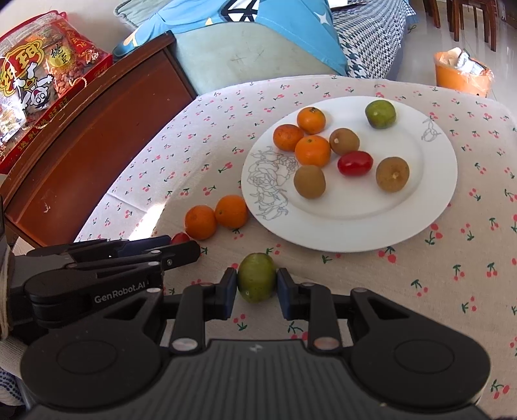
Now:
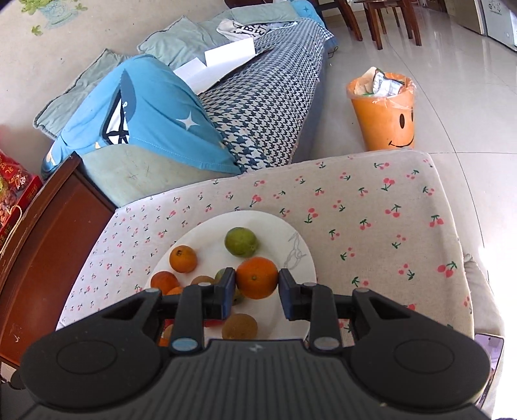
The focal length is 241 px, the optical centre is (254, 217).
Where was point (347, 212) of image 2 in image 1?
[461, 123]
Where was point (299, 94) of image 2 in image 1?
[387, 49]
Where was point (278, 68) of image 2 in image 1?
[374, 19]
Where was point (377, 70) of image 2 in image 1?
[463, 50]
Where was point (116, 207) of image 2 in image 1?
[198, 94]
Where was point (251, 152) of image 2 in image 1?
[359, 70]
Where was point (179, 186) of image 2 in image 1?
[289, 76]
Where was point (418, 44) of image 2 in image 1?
[493, 49]
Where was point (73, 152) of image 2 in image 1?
[168, 32]
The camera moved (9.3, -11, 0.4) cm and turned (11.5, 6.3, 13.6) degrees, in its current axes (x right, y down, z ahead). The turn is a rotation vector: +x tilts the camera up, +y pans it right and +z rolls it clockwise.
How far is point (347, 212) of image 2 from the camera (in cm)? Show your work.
Match in image 1: (461, 123)
Lens distortion: too large to triangulate
Depth by eye ≈ 22.0 cm
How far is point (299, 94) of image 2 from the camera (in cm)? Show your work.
Match in image 1: (387, 49)
Lens distortion: too large to triangulate
Depth by eye ≈ 68.9 cm
